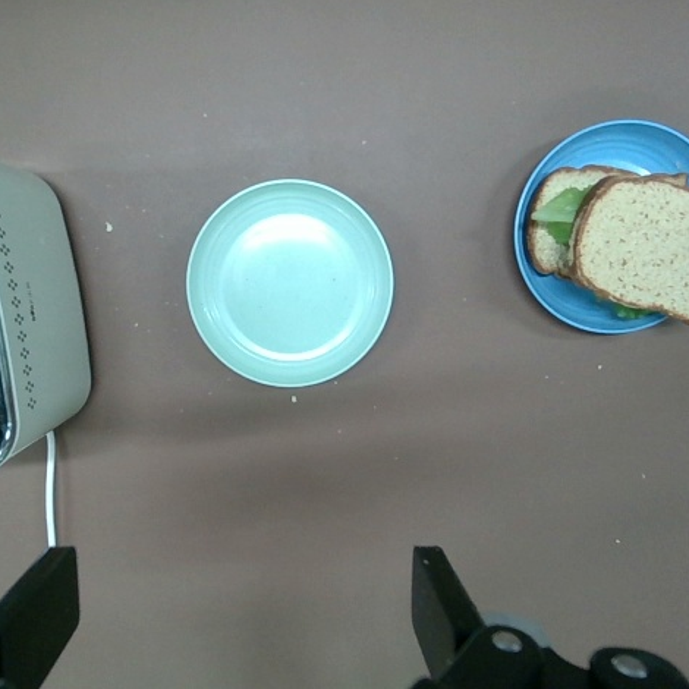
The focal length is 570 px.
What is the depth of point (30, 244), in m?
0.47
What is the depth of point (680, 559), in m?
0.60
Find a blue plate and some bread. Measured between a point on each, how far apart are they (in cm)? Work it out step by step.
Blue plate: pixel (635, 145), depth ≈ 54.1 cm
Bread: pixel (654, 242), depth ≈ 49.7 cm
Gap across the image ≈ 10.1 cm
Depth gap = 54.1 - 49.7 = 4.4 cm
Total distance = √(gap across the image² + depth gap²) = √(10.1² + 4.4²) = 11.0 cm
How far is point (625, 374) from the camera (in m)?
0.58
